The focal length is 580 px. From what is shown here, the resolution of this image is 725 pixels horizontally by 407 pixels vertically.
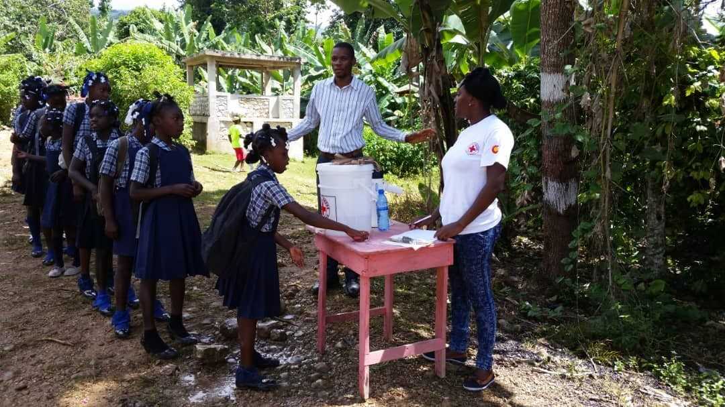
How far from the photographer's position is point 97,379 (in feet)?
11.6

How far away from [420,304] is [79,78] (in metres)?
16.7

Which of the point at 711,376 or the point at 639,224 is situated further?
the point at 639,224

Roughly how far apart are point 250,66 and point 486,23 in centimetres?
1210

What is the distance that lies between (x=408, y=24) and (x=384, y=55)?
12.8ft

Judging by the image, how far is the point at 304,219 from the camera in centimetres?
313

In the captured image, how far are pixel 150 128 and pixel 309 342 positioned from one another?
1813 mm

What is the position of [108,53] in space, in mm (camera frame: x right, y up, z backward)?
(-6197, 3668, -14109)

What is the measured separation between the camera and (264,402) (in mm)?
3238

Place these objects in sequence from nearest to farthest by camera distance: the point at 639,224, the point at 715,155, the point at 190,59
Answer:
the point at 715,155
the point at 639,224
the point at 190,59

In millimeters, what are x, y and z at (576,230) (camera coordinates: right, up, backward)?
(1602, -206, -4320)

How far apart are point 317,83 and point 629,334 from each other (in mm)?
3021

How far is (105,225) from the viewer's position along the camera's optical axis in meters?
3.95

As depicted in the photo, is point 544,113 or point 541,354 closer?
point 541,354

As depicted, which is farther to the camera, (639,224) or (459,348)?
(639,224)

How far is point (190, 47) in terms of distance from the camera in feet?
62.2

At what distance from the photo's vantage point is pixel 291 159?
1572 cm

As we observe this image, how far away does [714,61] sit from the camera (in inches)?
167

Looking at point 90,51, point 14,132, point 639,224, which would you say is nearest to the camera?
point 639,224

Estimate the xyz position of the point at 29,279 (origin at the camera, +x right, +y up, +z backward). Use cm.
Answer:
(-316, -72, -548)

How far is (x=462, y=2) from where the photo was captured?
5.43 meters

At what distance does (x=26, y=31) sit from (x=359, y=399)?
31.4 metres

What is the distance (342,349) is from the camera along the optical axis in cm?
389
